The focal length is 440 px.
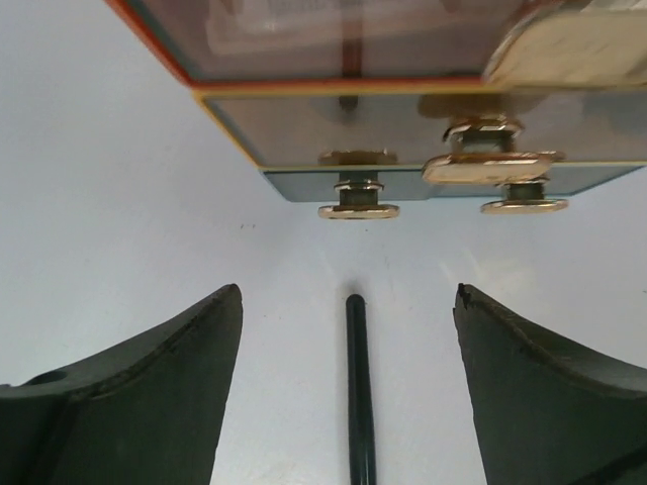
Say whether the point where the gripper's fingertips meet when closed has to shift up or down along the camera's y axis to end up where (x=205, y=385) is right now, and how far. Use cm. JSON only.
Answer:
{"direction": "down", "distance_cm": 1.9}

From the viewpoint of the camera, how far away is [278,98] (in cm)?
11.5

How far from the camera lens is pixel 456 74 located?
0.10 metres

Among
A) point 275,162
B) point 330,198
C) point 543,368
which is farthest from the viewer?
point 330,198

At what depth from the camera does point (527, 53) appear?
9.3 centimetres

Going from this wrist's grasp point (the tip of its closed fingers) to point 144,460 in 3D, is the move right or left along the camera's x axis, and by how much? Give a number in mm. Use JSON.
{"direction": "left", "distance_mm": 42}

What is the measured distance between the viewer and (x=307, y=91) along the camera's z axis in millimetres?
111

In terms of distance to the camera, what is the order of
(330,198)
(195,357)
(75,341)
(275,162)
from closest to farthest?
(195,357) → (275,162) → (330,198) → (75,341)

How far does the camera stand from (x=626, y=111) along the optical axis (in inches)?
4.68

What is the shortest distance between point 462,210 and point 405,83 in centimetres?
15.3

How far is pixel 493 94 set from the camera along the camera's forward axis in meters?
0.11

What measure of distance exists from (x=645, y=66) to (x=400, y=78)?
57mm

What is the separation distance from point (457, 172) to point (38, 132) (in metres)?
0.26

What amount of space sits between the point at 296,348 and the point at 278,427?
0.147ft

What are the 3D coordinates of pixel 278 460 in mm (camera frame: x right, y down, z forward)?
(-24, 121, 241)

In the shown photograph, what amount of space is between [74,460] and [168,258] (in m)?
0.20

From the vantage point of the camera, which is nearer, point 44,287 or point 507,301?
point 507,301

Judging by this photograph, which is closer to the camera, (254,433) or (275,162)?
(275,162)

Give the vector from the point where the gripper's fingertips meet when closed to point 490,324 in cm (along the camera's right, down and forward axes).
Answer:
(3.4, 0.3, -4.1)

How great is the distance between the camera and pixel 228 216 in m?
0.26

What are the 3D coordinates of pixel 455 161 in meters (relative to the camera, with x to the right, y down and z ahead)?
(0.041, -0.025, 0.133)

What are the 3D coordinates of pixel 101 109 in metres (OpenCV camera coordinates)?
(-0.134, -0.080, 0.271)

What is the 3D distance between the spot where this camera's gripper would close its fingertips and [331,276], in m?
0.10

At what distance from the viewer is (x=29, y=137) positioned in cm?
27.3

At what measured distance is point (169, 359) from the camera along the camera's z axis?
93 millimetres

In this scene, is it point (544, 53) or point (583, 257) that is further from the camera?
point (583, 257)

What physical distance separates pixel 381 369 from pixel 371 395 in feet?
0.05
